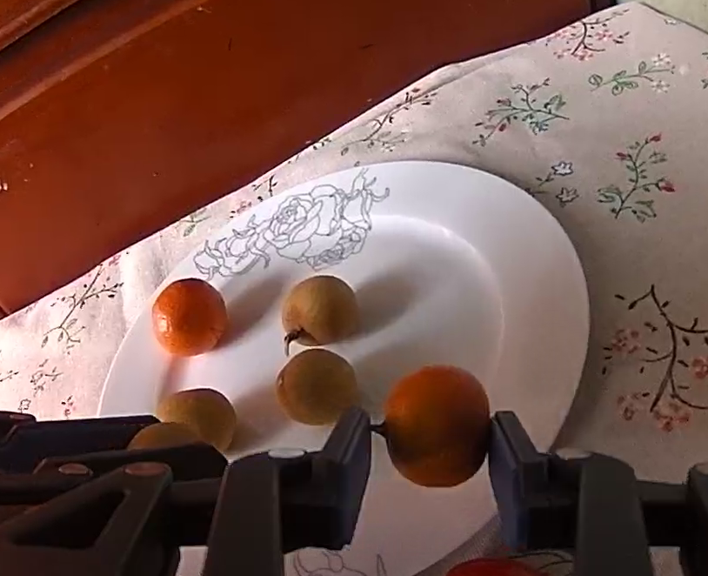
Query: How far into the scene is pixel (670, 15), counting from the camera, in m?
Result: Its depth is about 0.313 m.
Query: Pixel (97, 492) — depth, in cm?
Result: 8.6 cm, roughly.
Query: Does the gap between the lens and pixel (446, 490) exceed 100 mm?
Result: Yes.
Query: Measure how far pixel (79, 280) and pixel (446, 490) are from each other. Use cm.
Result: Roughly 27.8 cm in a straight line.
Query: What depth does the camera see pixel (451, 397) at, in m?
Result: 0.139 m or so.
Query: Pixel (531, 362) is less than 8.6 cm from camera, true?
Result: No.
